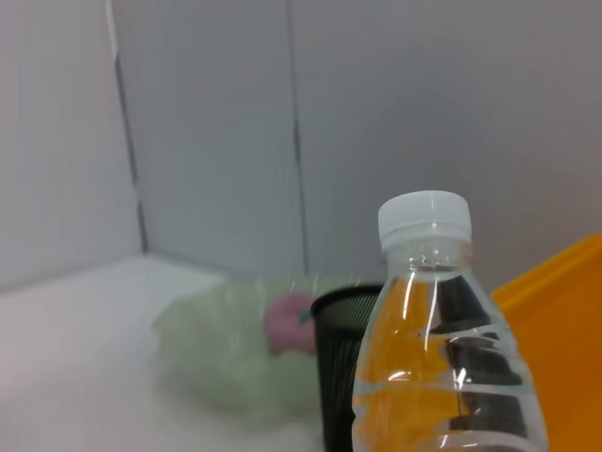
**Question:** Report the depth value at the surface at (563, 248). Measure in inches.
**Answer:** 19 in

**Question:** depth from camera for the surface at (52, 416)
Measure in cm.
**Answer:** 49 cm

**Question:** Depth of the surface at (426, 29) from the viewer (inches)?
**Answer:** 20 in

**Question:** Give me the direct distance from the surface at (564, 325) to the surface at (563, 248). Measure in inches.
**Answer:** 4 in

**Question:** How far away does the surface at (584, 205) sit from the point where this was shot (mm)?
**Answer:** 464 mm

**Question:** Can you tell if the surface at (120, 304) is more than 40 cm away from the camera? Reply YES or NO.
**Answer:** YES

